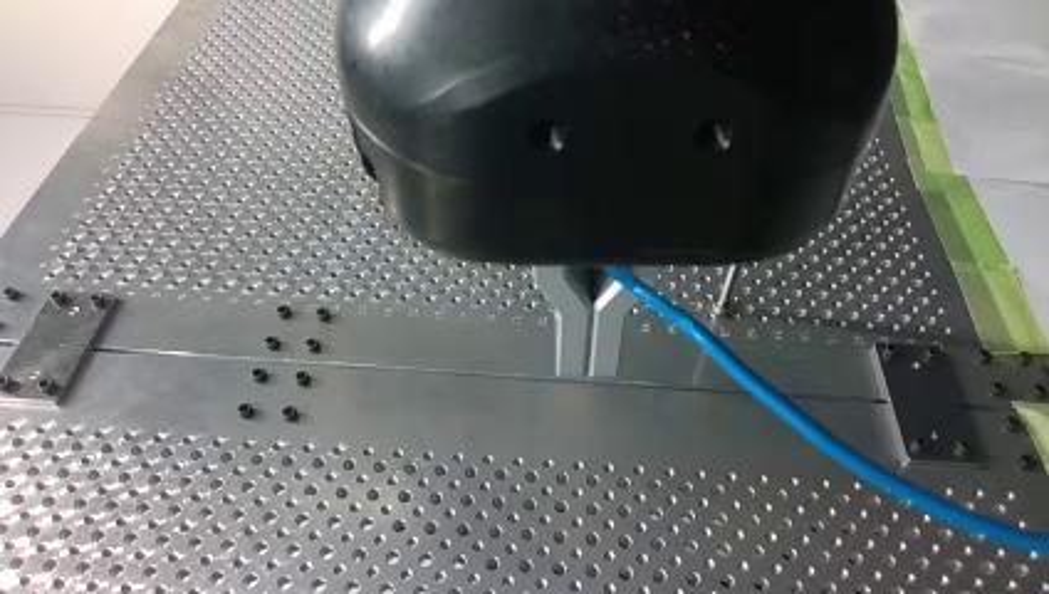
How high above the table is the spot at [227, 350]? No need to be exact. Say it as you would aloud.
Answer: zero millimetres
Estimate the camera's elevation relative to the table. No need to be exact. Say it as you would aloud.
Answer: four hundred thirty-eight millimetres
